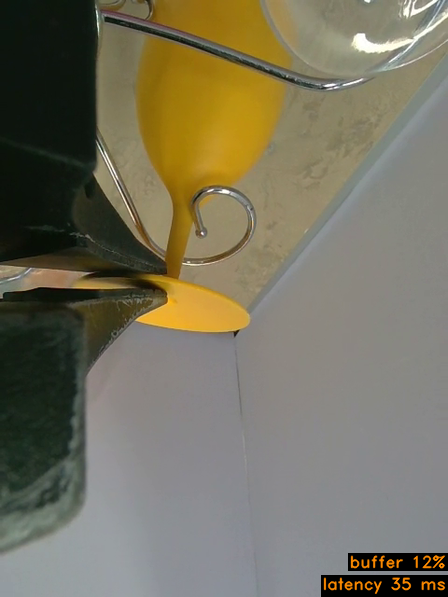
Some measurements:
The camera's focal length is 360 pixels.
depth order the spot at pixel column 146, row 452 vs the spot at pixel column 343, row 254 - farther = spot at pixel column 146, row 452
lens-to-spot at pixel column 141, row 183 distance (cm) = 55
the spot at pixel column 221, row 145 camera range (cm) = 15
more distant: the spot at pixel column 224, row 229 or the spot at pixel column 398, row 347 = spot at pixel column 224, row 229
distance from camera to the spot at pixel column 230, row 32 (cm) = 14
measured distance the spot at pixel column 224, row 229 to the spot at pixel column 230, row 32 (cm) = 50
